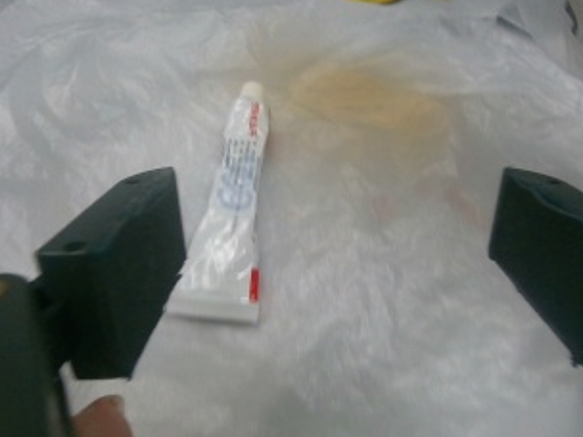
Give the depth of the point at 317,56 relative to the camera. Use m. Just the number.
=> 0.267
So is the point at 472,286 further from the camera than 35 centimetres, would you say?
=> no
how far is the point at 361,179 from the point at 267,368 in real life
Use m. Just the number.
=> 0.106
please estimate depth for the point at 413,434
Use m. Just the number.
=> 0.146
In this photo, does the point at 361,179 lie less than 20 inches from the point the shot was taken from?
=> yes
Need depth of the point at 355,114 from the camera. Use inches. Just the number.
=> 9.5
